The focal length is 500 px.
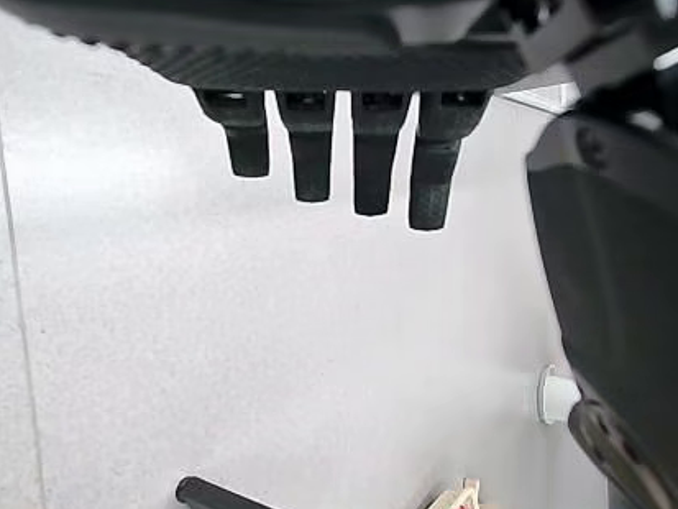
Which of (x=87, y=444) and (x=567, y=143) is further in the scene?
(x=87, y=444)

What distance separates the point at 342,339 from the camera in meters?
0.981

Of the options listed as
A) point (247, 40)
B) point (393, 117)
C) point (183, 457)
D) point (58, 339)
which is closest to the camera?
point (247, 40)

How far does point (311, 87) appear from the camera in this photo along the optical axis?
0.262 ft

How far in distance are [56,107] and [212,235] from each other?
25.5 cm

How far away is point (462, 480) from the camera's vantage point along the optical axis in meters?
1.426

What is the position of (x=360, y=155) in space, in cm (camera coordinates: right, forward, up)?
(0.6, 13.3, 2.7)

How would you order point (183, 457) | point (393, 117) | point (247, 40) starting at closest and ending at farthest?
1. point (247, 40)
2. point (393, 117)
3. point (183, 457)

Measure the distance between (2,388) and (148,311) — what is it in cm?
17.5

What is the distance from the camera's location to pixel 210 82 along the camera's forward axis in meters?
0.078

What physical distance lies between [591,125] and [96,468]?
651 mm

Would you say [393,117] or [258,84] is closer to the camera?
[258,84]

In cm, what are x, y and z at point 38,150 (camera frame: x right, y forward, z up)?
(-31.6, 52.1, 11.0)

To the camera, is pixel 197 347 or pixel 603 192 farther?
pixel 197 347

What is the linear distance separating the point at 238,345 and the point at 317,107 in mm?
674

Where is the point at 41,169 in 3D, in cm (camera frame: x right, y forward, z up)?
(-31.5, 52.5, 9.0)

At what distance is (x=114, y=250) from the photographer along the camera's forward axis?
23.32 inches

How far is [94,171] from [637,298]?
0.607m

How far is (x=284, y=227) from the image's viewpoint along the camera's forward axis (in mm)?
848

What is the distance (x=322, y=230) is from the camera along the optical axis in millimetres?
934

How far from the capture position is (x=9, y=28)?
19.49 inches

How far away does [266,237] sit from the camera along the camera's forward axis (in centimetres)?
81.2

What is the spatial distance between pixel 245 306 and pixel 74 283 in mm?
268
